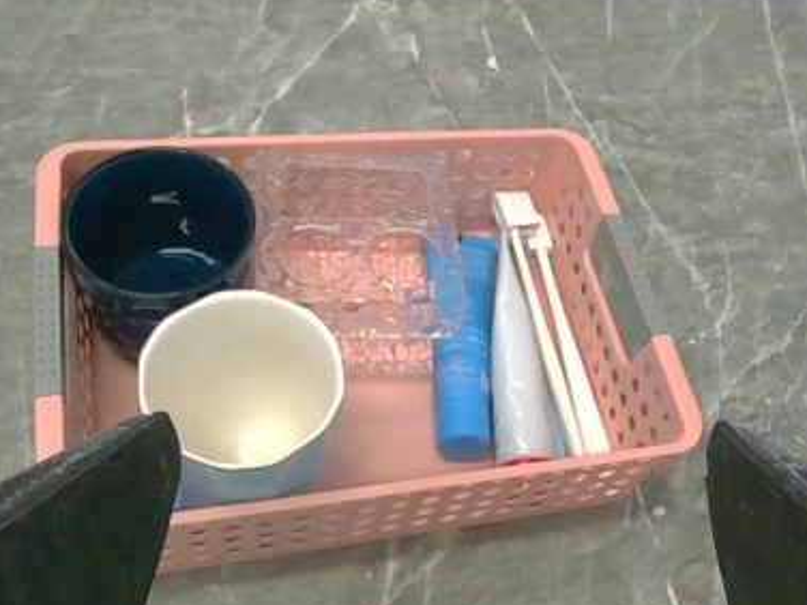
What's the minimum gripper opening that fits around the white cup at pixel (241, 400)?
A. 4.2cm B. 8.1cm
B.
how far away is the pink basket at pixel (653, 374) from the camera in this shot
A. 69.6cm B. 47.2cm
B.
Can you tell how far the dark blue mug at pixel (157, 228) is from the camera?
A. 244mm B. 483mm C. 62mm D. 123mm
B.
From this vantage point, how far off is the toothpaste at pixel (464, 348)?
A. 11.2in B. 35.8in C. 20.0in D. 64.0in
C.
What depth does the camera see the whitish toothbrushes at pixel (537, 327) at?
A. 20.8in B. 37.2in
A.
